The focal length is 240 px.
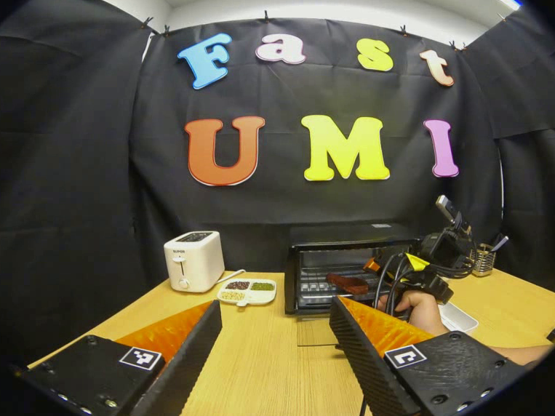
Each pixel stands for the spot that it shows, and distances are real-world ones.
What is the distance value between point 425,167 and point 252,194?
72.3 cm

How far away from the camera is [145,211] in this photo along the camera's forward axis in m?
0.807

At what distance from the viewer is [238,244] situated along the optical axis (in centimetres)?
82.9

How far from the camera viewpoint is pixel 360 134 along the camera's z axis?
2.775 ft

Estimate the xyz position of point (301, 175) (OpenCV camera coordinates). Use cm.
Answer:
(8.9, -13.5, 84.6)

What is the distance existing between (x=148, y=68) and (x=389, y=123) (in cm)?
109.4

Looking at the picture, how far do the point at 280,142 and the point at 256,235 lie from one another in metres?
0.404

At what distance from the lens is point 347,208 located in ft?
2.744

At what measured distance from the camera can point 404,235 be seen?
0.488 m

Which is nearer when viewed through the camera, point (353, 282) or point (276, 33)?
point (353, 282)

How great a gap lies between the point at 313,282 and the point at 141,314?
0.439 metres

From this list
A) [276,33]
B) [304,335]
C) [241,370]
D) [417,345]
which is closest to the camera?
[417,345]

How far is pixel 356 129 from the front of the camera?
0.844 metres

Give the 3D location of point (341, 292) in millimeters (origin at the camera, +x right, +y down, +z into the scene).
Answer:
(151, 227, 504)

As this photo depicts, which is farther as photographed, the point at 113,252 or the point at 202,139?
the point at 202,139

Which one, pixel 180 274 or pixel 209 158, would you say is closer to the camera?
pixel 180 274

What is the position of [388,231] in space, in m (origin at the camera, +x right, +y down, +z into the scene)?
(0.280, 0.070, 0.541)

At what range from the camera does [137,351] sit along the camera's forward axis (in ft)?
0.207

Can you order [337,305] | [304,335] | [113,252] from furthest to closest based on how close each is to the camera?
[113,252] > [304,335] > [337,305]

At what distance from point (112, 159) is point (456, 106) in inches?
60.77

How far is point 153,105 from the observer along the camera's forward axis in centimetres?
75.4

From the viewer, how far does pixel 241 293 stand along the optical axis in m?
0.565

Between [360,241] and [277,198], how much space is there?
433 millimetres
